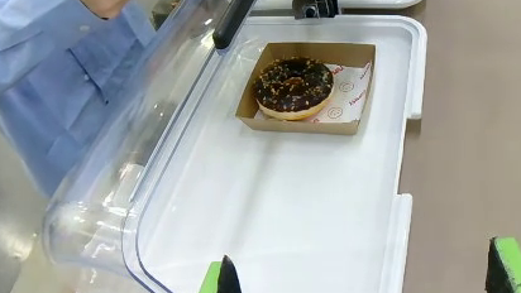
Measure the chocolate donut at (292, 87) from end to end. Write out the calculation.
True span ≈ 9.1 cm
Edges: (254, 88), (331, 88)
Span in pixels = 331 − 254 = 77 px
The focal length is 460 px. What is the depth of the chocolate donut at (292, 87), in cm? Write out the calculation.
Distance from the camera = focal length × true span ÷ span in pixels = 460 × 9.1 ÷ 77 = 54.4 cm
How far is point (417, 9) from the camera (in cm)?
64.4
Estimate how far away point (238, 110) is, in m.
0.508
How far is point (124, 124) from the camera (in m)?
0.315
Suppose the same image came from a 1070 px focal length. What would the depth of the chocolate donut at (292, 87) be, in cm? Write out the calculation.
Distance from the camera = focal length × true span ÷ span in pixels = 1070 × 9.1 ÷ 77 = 126.5 cm
